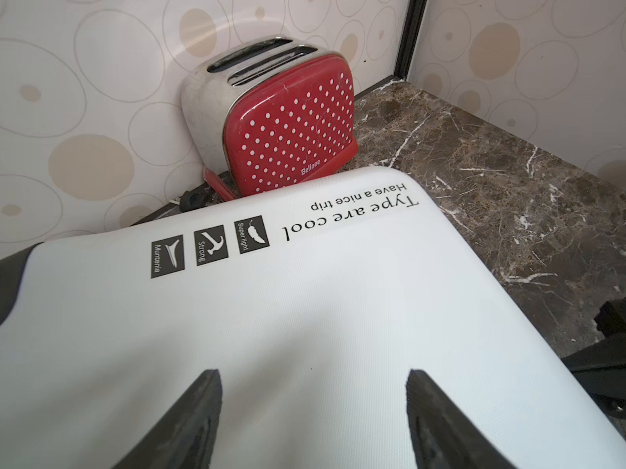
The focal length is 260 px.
<question>What distance separates the surface at 384,87 from the camera?</question>
<answer>About 69.2 cm.</answer>
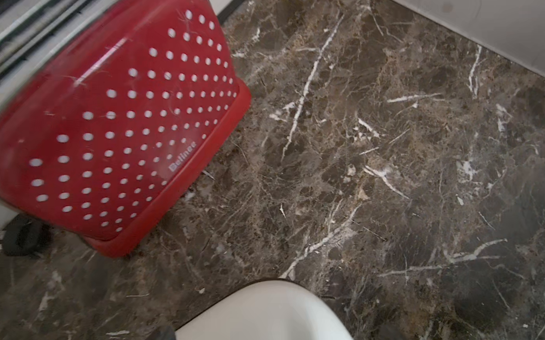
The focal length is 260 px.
<question>What distance separates the surface at 76,95 from the camera?</question>
<answer>About 20.1 cm.</answer>
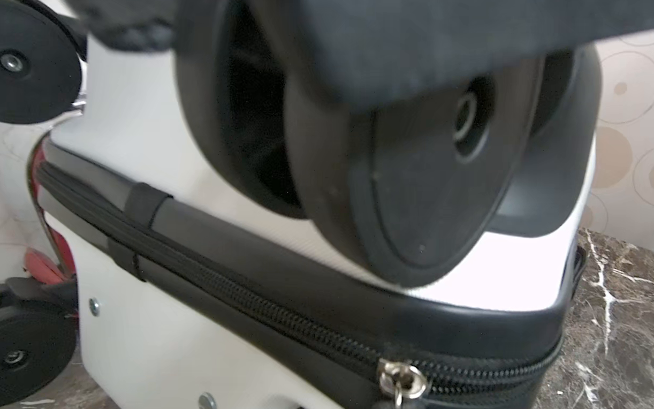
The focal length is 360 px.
<question>What distance separates the surface at 131,164 from the camera?</question>
<answer>About 16.8 cm.</answer>
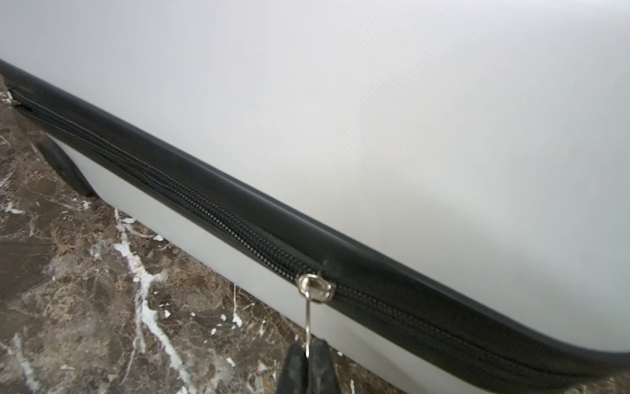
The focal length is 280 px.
<question>What distance separates the surface at 381,253 from the camera?</question>
<answer>About 9.5 cm.</answer>
